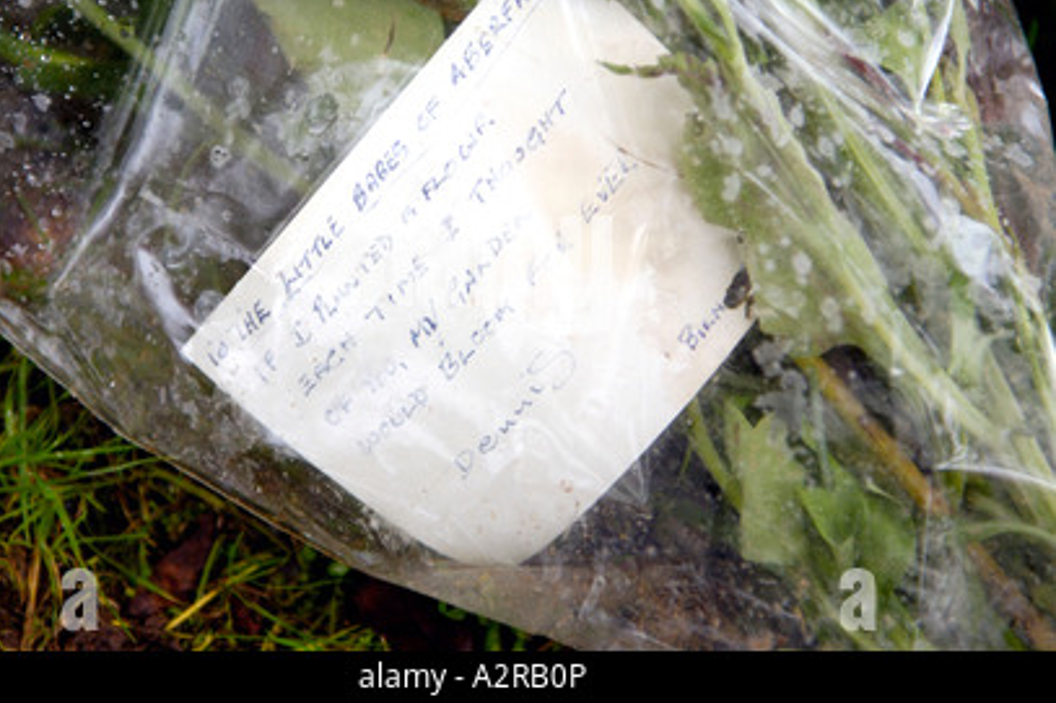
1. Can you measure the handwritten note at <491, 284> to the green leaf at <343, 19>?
6.3 cm
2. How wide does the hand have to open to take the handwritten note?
9.0 cm
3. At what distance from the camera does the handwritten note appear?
36.9 cm
